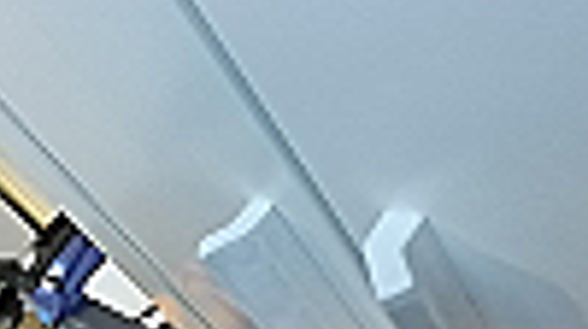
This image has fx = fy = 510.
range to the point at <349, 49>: 11.7 cm.
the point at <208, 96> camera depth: 17.2 cm.
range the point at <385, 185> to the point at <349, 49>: 4.2 cm.
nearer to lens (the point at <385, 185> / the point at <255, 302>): The point at <385, 185>.
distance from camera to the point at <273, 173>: 17.8 cm.
